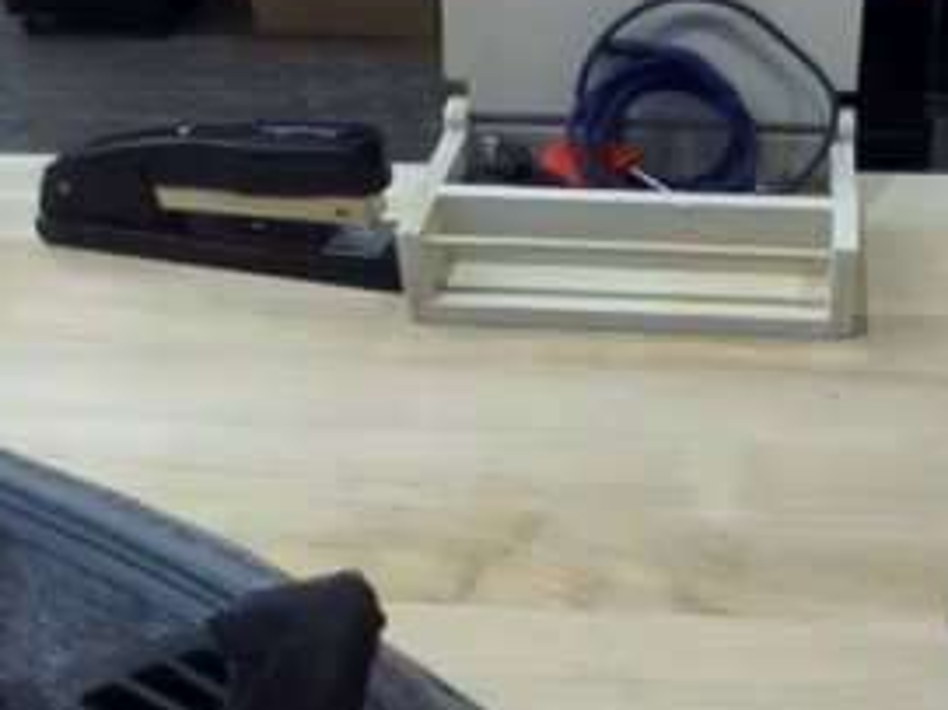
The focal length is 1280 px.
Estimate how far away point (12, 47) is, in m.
3.154
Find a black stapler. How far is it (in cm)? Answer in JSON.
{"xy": [211, 194], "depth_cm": 55.5}
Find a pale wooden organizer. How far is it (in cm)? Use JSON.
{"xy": [610, 260], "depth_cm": 53.7}
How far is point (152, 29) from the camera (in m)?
3.203
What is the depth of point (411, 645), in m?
0.391
